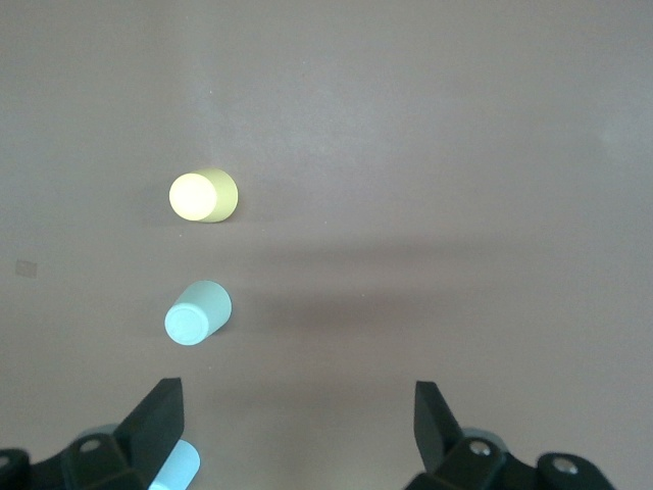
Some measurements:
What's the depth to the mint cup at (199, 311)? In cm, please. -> 49.3 centimeters
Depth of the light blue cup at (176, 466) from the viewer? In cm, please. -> 57.8 centimeters
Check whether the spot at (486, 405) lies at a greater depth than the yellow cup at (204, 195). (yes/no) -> yes
